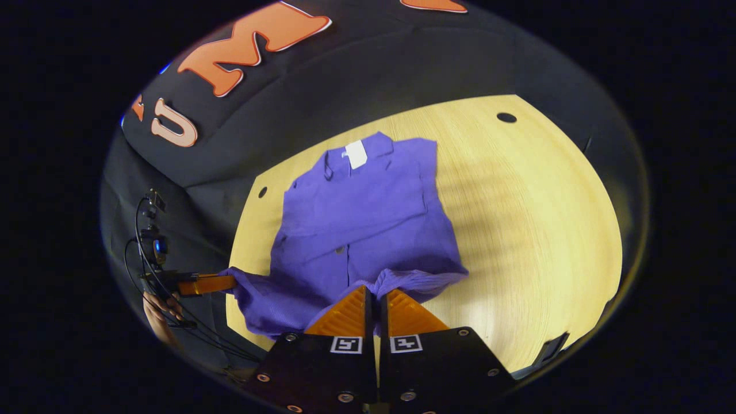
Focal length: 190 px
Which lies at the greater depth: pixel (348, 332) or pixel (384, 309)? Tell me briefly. Comparing how far pixel (348, 332) and pixel (384, 309) are from the camera, the farther is pixel (384, 309).
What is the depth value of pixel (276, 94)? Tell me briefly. The distance between the lens and pixel (276, 94) is 322 millimeters.
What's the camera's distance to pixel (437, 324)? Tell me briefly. Pixel (437, 324) appears at a camera distance of 81 millimeters.
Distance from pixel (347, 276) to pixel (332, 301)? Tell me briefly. The direct distance between pixel (332, 301) and pixel (347, 276) works out to 52 millimeters.
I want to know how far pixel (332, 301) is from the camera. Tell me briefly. The distance between the lens and pixel (332, 301) is 255 millimeters.
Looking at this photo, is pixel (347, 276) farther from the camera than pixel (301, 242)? no
